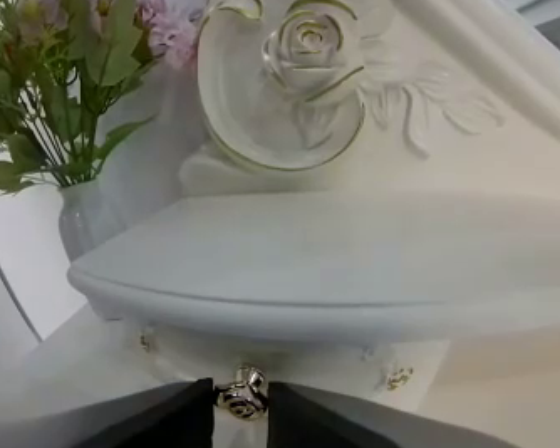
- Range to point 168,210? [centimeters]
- 18.8cm
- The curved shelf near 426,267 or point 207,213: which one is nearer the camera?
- the curved shelf near 426,267
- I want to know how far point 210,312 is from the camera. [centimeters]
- 7.3cm
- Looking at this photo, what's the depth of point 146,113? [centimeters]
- 20.4cm
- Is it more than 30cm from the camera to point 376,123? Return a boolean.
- false
